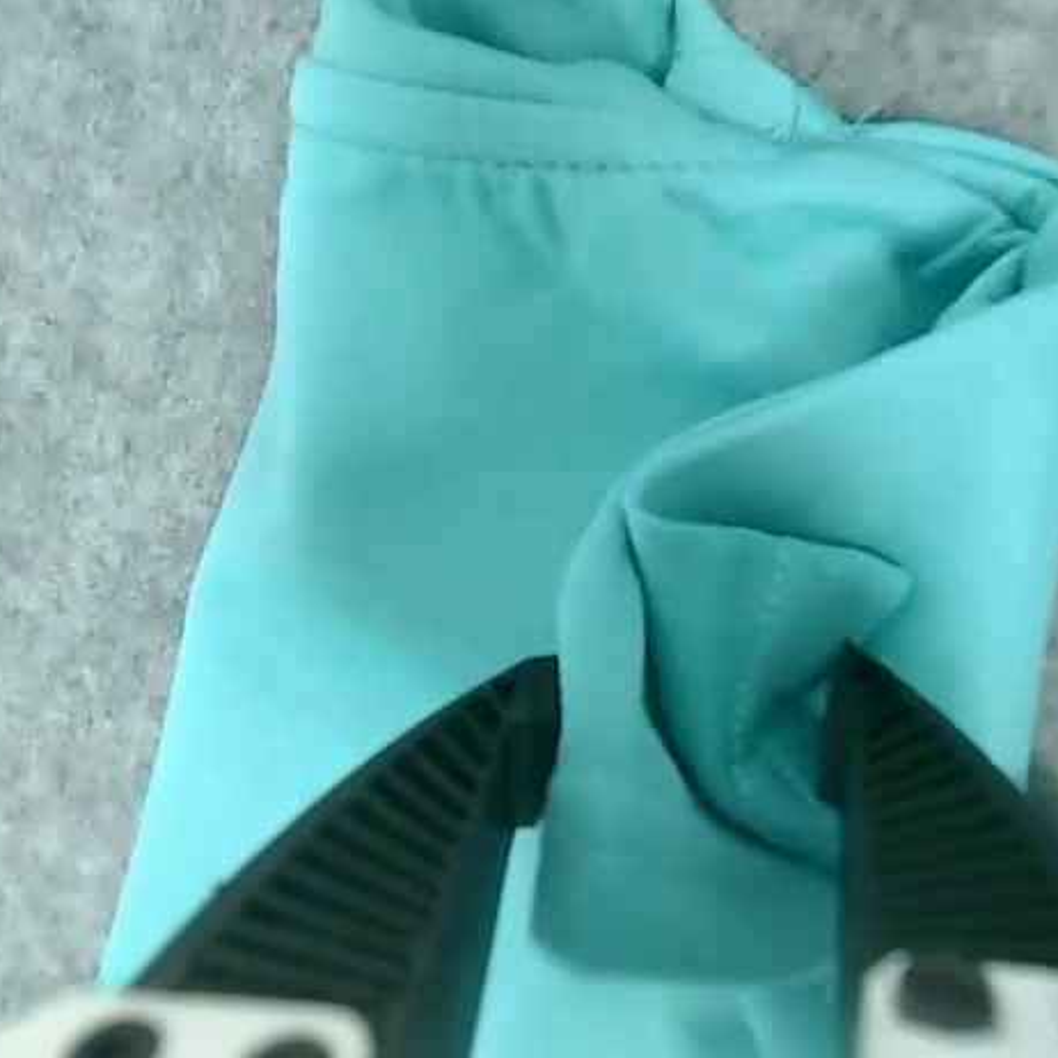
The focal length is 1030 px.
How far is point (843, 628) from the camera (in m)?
0.125
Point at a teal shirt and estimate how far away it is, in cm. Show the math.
Location: (683, 381)
Edge pixels: (246, 447), (1050, 619)
Apparent size = √((1050 - 246)² + (619 - 447)²) = 822 px
True size ≈ 12.1 cm
Distance = focal length × true size / apparent size = 1030 × 12.1 / 822 = 15.2 cm
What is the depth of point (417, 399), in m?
0.146
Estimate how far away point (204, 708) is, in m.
0.163
